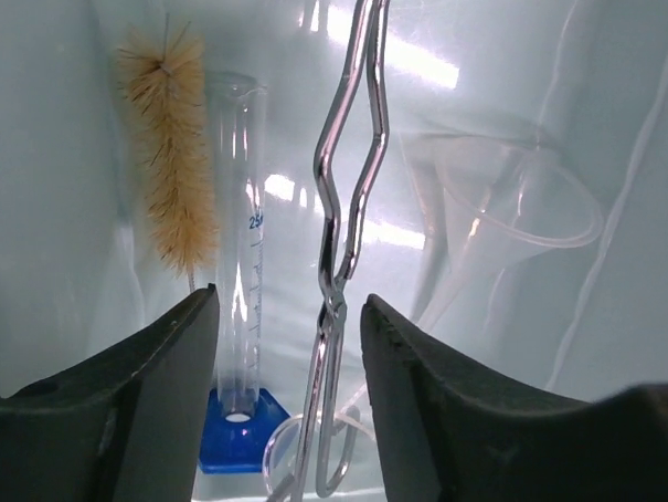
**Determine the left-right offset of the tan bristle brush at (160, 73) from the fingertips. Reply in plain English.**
It's 3.7cm left.

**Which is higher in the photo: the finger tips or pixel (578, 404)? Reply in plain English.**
The finger tips are higher in the photo.

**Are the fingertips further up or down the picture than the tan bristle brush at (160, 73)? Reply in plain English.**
In the picture, the fingertips appear further down.

